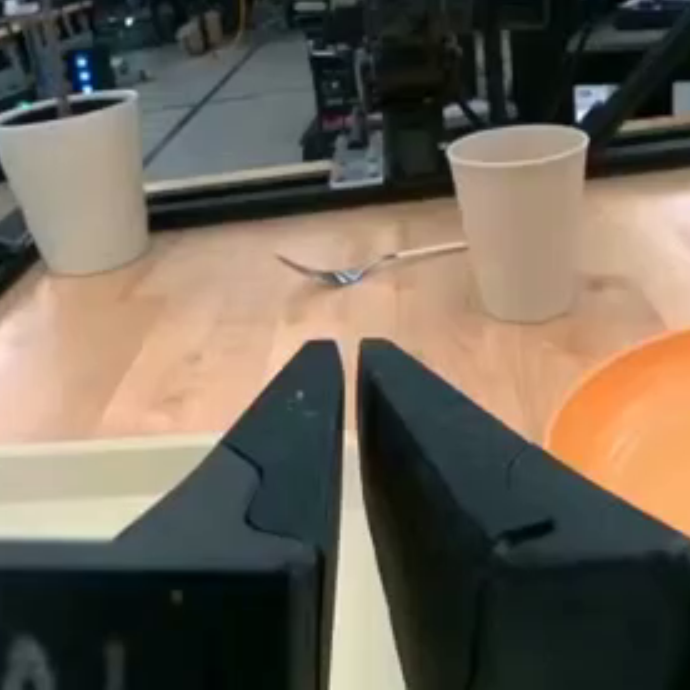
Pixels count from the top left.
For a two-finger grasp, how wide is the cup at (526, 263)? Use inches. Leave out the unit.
2.7

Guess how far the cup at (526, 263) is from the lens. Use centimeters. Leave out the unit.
50.2

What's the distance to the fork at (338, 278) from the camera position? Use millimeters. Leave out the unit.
628

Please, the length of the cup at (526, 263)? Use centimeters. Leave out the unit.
12.9

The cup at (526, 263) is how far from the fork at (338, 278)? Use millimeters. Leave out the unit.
165

